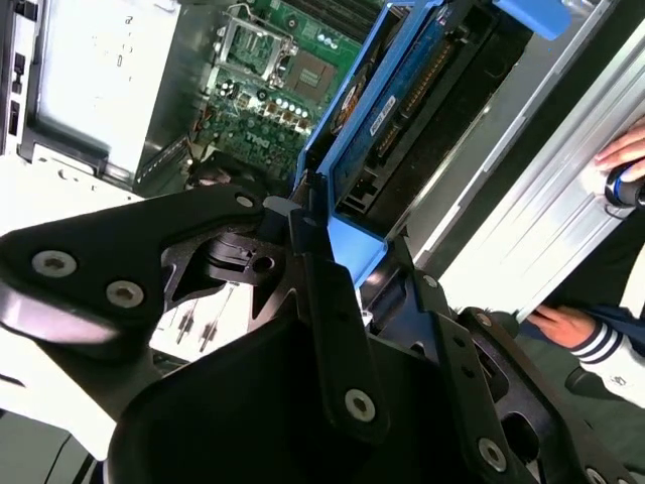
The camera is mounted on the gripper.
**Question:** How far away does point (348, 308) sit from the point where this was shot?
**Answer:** About 0.086 m from the camera.

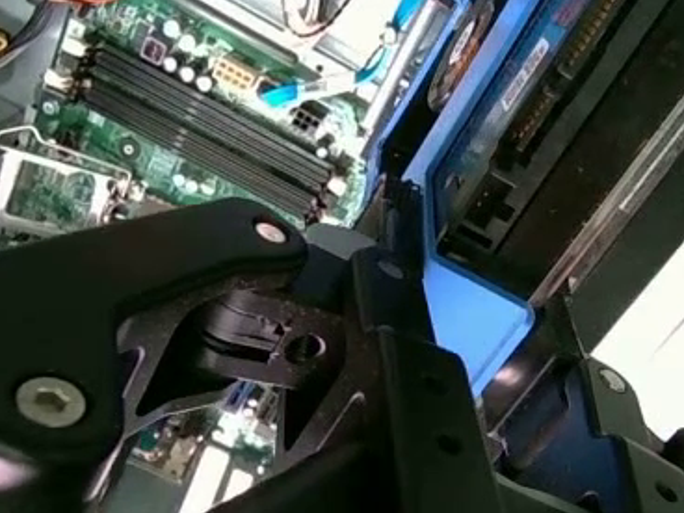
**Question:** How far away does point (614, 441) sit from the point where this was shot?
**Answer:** About 0.099 m from the camera.

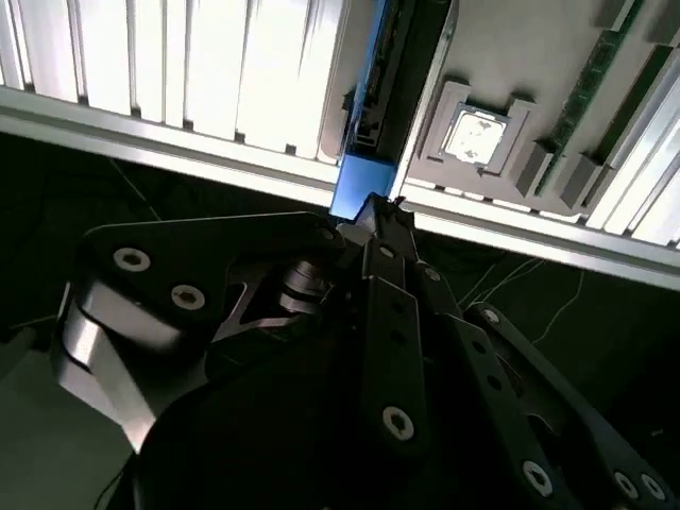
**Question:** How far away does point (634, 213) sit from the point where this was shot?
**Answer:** About 0.327 m from the camera.

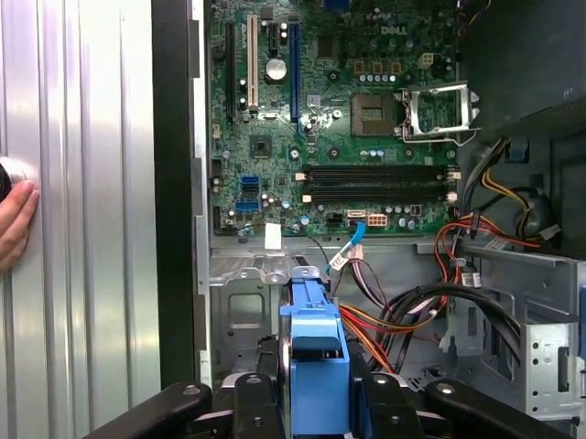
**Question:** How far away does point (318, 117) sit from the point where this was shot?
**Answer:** About 0.352 m from the camera.

